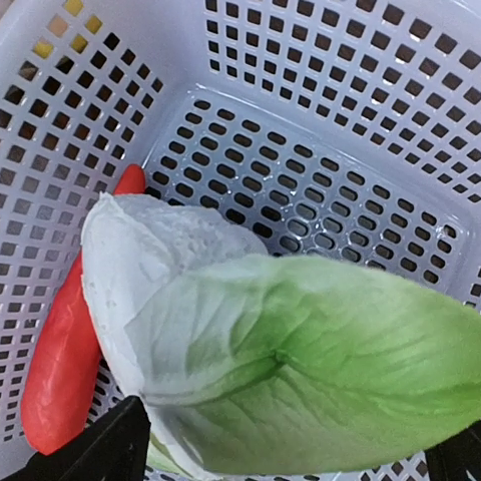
How far must I push the gripper forward so the fingertips line up with the red pepper at pixel (60, 381) (centimetres)? Tell me briefly.
=> Roughly 3.4 cm ahead of the tips.
Which side would I find the red pepper at pixel (60, 381) on relative to my fingers, left or right? Tell me briefly.
=> Confirmed: left.
